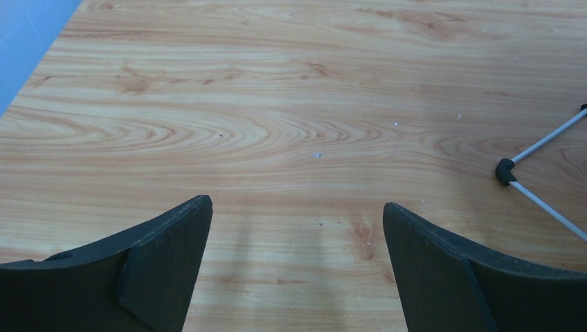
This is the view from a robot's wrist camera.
**Give me the range from the camera to the surface at column 545, row 85. Report lengths in centimeters. No need to be exact. Number only.**
31

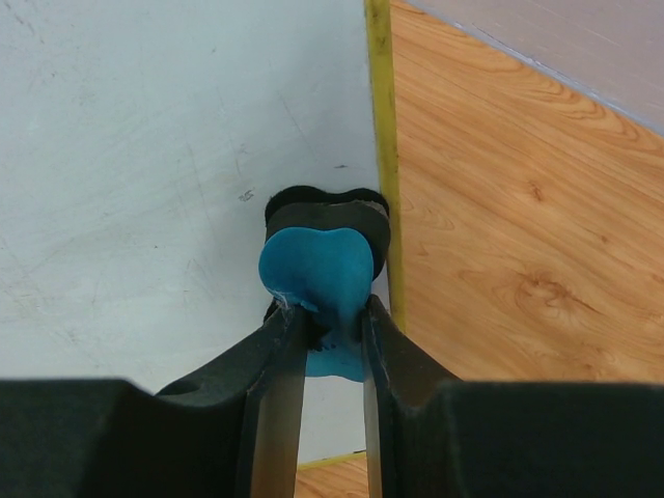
**Give me the range from the camera to the surface at column 50, row 28. Report lengths in centimeters. No need to be exact. Number only.**
10

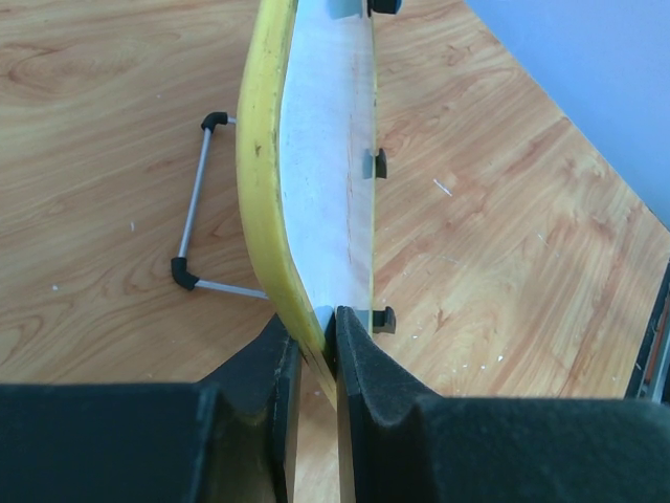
**Give me the range from the camera to the surface at column 243, row 266. Report lengths in centimeters. No need to be exact. Number only.**
33

